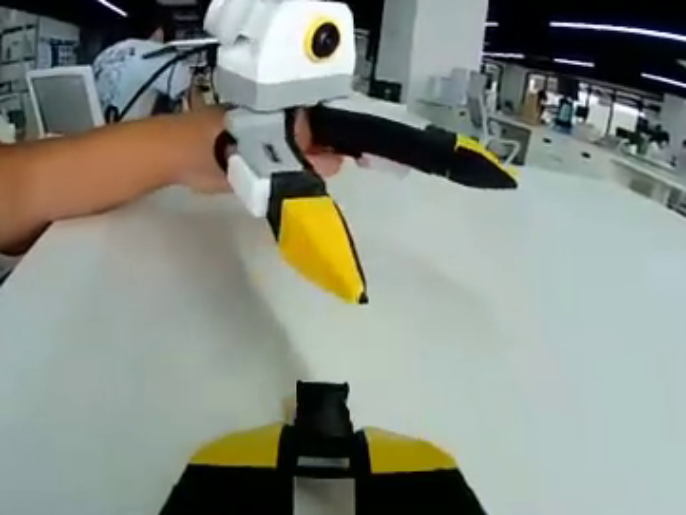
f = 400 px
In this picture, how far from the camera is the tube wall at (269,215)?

I can't find the tube wall in this picture.

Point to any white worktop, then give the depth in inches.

(631,373), 7.4 inches

